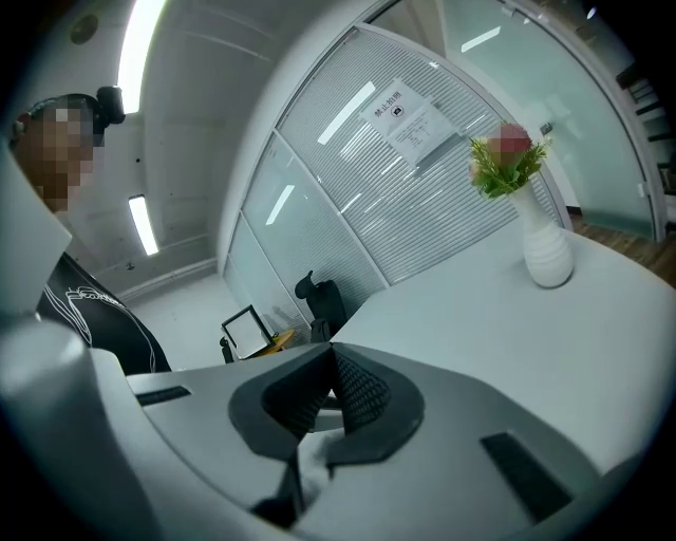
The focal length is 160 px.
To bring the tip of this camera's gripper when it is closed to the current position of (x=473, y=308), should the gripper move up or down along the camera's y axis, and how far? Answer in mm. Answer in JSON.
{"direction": "down", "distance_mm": 49}

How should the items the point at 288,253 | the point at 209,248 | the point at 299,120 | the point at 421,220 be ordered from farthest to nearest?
1. the point at 209,248
2. the point at 288,253
3. the point at 299,120
4. the point at 421,220

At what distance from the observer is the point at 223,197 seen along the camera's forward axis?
2089 mm

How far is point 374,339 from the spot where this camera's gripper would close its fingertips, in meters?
0.507

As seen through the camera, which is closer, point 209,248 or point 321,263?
point 321,263

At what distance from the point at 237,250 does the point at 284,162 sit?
5.747 ft

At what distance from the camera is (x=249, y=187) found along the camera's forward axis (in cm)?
163.2

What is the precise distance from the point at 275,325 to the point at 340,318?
1.733m

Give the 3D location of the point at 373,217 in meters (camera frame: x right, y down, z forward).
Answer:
(0.228, -0.323, 0.978)

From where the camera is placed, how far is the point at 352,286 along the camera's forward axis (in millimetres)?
1267

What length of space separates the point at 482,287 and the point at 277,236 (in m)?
1.675

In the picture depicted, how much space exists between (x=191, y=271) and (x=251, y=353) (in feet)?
9.257

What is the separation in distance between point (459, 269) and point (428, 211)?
394mm

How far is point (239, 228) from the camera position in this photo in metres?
2.075

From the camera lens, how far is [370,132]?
789mm

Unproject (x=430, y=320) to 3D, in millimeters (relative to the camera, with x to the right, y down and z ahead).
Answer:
(274, 156, 421)

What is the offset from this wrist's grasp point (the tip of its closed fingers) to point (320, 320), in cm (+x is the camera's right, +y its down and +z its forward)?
(-12.8, 36.7, 112.5)

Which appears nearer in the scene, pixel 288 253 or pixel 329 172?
pixel 329 172

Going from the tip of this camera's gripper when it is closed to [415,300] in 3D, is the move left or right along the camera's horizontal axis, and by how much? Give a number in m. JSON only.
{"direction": "right", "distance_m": 0.325}

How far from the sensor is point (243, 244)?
2141 mm

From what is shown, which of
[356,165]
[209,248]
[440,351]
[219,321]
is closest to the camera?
[440,351]

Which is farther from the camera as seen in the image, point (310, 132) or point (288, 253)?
point (288, 253)

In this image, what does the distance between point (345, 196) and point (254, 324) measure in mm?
1434

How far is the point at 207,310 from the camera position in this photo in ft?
9.591

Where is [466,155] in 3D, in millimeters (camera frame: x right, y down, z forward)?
(647, -563, 574)

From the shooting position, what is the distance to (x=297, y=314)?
188.7 cm

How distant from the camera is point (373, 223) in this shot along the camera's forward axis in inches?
39.03
